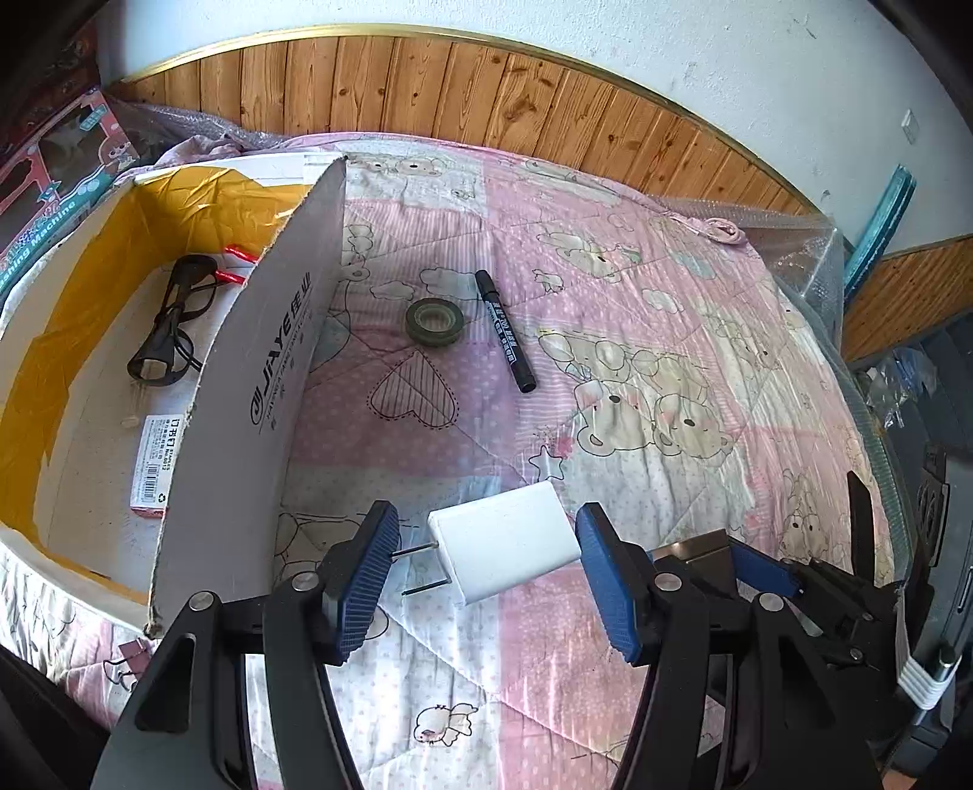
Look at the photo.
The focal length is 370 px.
### Would the camera flash's light be weaker by the time it reached the dark tape roll than at the white charger plug?
yes

### To slide the white cardboard box @ x=256, y=377 away from the centre of the photo, which side of it should you push on, right or left?
right

### Adding atmospheric haze in post, where far objects fade toward gray, which of the dark tape roll or the white charger plug would fade more toward gray?
the dark tape roll

